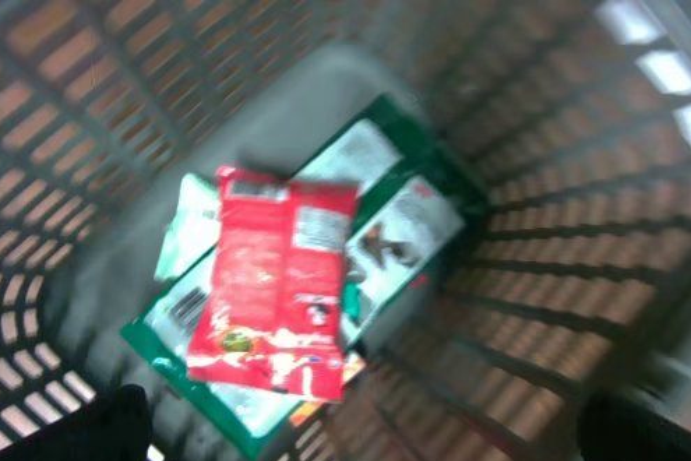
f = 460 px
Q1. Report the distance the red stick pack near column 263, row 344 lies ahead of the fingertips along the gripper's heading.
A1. I'd say 191 mm.

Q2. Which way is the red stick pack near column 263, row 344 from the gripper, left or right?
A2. From what I can see, left.

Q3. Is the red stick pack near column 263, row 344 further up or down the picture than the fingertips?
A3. In the picture, the red stick pack near column 263, row 344 appears further up.

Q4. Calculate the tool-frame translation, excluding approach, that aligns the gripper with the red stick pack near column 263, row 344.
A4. It's 70 mm to the left and 129 mm down.

